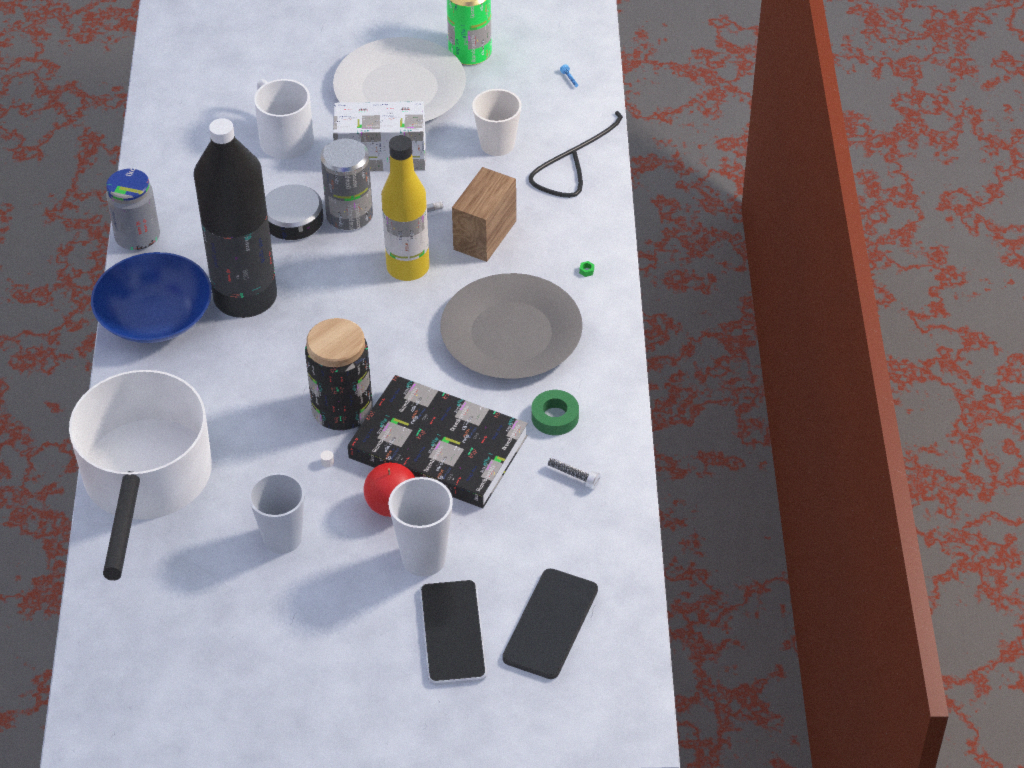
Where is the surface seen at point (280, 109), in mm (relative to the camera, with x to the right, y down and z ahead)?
(-338, -401, 3290)

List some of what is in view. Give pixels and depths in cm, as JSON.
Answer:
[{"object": "cup", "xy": [421, 523], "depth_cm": 278.2}]

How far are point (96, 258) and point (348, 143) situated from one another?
1215mm

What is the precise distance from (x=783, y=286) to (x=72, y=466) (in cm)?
124.8

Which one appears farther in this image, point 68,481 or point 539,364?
point 68,481

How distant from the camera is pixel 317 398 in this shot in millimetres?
2888

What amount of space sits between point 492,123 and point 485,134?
0.105 ft

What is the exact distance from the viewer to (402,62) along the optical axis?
3.391 meters

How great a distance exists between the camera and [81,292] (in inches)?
162.57

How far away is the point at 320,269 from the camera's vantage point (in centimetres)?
311.7

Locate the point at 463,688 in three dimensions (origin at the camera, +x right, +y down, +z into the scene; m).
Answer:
(-0.057, 0.361, 2.668)

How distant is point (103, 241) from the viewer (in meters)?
4.214

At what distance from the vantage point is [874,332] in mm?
2880

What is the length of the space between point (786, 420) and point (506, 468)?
0.913 meters

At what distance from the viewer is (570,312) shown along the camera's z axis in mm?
3041

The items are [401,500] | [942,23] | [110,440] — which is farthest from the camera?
[942,23]

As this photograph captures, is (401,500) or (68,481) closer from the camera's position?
(401,500)

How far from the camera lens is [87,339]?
4053 mm
